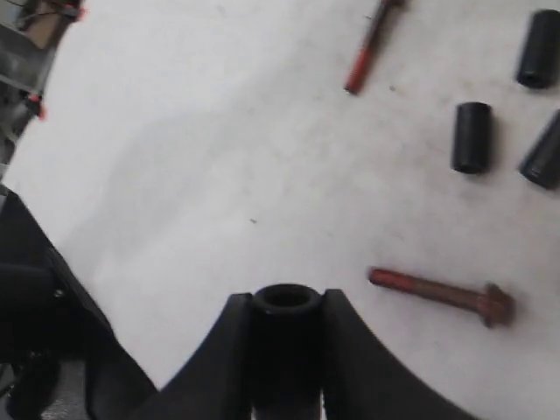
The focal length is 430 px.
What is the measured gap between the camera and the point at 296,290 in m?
0.12

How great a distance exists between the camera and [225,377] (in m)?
0.08

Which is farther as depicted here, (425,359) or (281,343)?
(425,359)

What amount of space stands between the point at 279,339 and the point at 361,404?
0.04 metres

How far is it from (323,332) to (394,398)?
0.03m

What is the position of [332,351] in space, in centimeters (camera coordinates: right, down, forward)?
(1.0, 3.3, 8.9)

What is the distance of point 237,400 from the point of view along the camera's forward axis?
7.6 centimetres

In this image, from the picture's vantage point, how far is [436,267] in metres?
0.21

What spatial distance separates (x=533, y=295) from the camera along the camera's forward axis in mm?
180

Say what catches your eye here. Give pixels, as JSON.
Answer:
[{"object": "black cylindrical sleeve", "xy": [286, 300]}]

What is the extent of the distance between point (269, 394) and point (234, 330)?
0.02 meters

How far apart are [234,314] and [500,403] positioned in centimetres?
13.9

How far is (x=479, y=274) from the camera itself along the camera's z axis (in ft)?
0.64

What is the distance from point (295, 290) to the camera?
0.376 feet

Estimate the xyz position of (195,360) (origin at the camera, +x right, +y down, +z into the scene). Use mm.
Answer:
(-17, 33, 84)

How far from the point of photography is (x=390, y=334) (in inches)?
8.33
